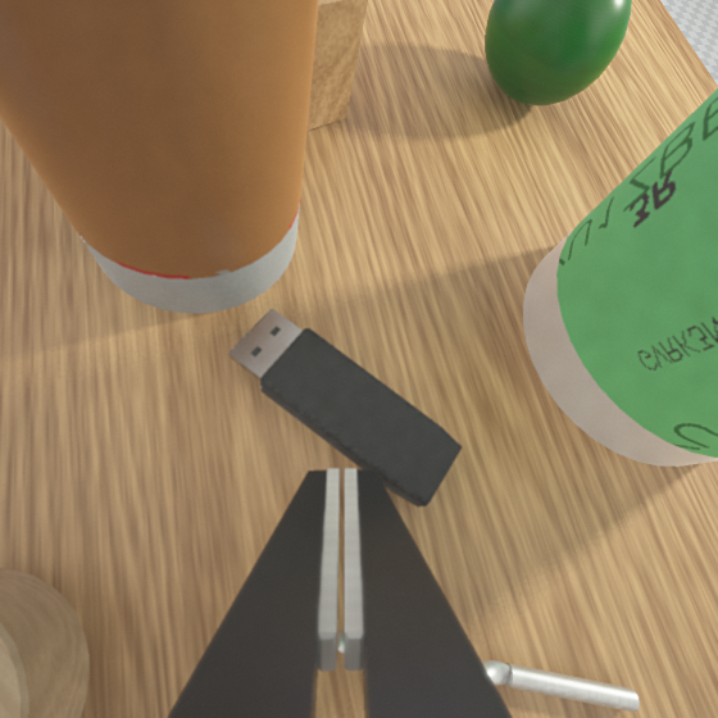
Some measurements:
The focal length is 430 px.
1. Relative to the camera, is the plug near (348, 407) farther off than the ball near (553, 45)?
no
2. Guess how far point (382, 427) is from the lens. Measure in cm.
That's 8.8cm.
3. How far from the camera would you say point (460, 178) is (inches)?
It's 5.0in away.
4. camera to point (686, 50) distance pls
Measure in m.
It's roughly 0.179m from the lens.
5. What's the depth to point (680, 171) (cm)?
I'd say 7.1cm.
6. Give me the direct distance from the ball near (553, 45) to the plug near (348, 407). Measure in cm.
About 11.4cm apart.
